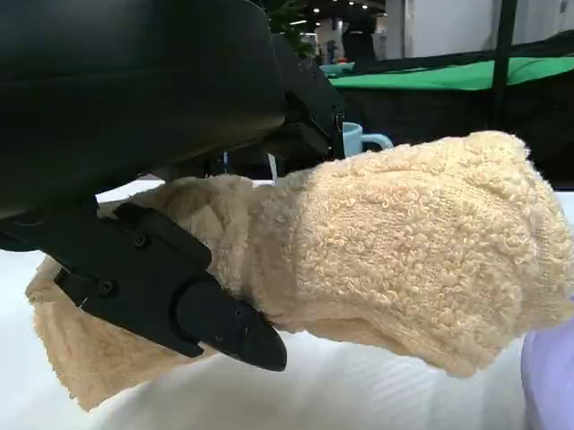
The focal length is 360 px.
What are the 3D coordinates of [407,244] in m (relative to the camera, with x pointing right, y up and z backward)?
(0.030, -0.007, -0.092)

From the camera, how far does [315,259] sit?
97mm

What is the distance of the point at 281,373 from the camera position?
19.1 cm

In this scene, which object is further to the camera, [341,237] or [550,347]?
[550,347]

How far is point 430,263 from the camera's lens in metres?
0.09

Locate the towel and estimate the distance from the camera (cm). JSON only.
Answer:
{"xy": [404, 260], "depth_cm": 9.2}

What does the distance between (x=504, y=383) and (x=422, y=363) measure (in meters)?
0.04

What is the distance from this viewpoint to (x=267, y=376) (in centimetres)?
19.0

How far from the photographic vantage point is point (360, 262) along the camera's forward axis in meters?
0.10

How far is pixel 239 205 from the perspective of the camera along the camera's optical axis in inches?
4.25

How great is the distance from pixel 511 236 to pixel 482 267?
0.01 metres

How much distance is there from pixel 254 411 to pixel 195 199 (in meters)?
0.12

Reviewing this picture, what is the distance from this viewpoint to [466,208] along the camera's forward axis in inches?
3.48

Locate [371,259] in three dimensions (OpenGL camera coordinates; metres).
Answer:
(0.021, -0.011, -0.094)

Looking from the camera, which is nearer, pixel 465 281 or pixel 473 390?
pixel 465 281

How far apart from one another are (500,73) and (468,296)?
67.7 centimetres

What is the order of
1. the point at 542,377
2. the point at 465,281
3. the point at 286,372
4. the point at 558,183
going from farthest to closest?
the point at 558,183, the point at 286,372, the point at 542,377, the point at 465,281

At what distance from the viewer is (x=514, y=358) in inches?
6.99
